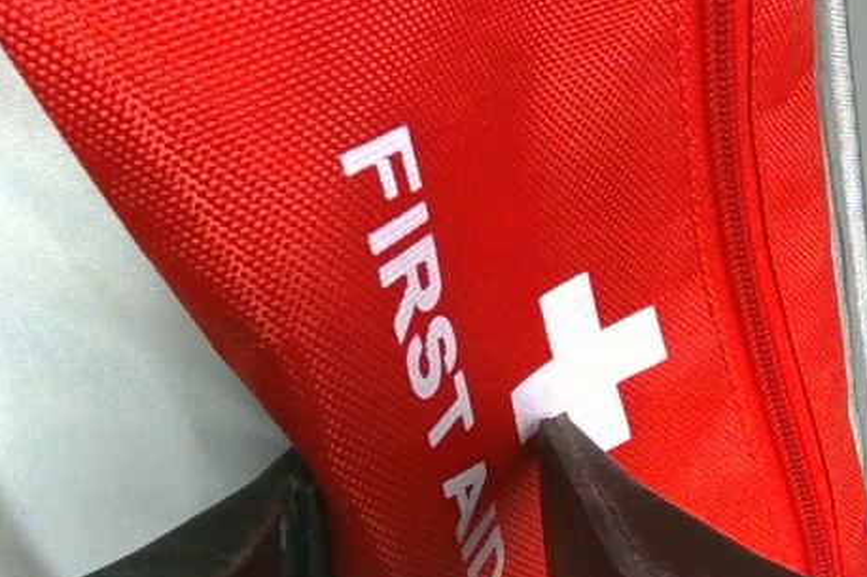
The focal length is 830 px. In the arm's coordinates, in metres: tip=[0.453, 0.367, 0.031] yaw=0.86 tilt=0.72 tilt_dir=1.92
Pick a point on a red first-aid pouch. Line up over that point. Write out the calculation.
Red first-aid pouch: at (428, 101)
Going straight down, the gripper lands at: (443, 430)
Offset right in the picture ≈ -0.009 m
Offset up in the picture ≈ 0.057 m
Picture right, in the arm's axes = (cos(yaw), sin(yaw)) = (cos(0.86), sin(0.86)) = (0.652, 0.758)
Picture up, in the arm's axes = (-sin(yaw), cos(yaw)) = (-0.758, 0.652)
Move = offset right × picture right + offset up × picture up = -0.009 × (0.652, 0.758) + 0.057 × (-0.758, 0.652) = (-0.049, 0.030) m
Goal = tip + move = (0.453, 0.367) + (-0.049, 0.030) = (0.404, 0.397) m
Distance to move = √((-0.049)² + 0.030²) = 0.057 m
Already lined up (within 0.02 m)? 0.057 ≥ 0.02, so no
